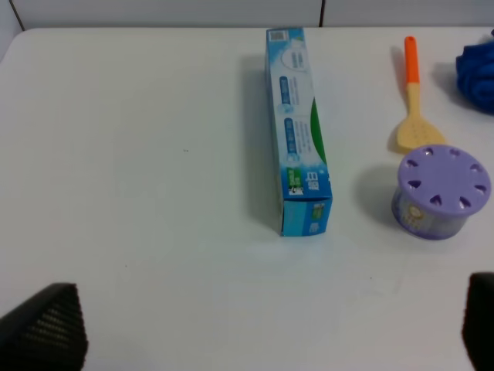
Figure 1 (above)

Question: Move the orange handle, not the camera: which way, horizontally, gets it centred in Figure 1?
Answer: left

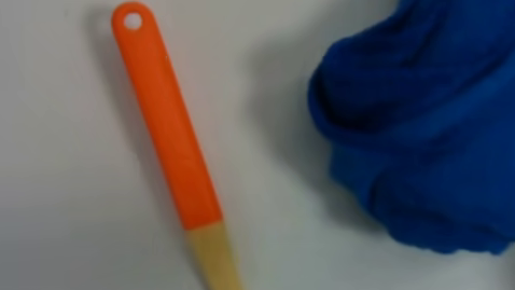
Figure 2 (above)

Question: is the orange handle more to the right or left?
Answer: left

